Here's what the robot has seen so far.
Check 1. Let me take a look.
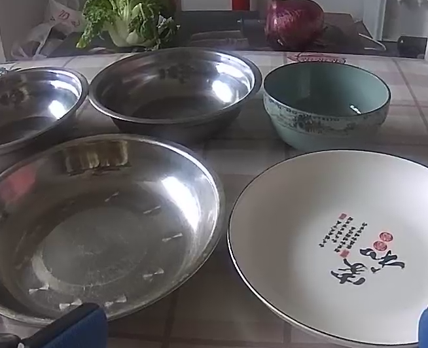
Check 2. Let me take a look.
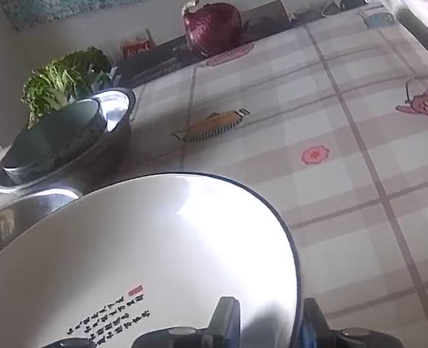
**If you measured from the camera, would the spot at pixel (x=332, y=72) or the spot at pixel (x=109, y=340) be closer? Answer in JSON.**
{"value": "spot at pixel (x=109, y=340)"}

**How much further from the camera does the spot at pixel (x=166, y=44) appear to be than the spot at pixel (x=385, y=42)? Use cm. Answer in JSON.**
{"value_cm": 46.8}

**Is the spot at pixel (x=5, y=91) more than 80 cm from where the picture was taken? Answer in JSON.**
{"value": true}

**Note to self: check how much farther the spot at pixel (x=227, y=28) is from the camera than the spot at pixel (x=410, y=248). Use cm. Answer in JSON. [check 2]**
{"value_cm": 47.6}

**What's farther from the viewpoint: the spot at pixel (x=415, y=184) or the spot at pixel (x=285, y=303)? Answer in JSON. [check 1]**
{"value": "spot at pixel (x=415, y=184)"}

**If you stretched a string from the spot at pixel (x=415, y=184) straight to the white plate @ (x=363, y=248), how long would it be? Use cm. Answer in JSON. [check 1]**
{"value_cm": 7.0}

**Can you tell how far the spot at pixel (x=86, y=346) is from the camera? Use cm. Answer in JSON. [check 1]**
{"value_cm": 11.0}

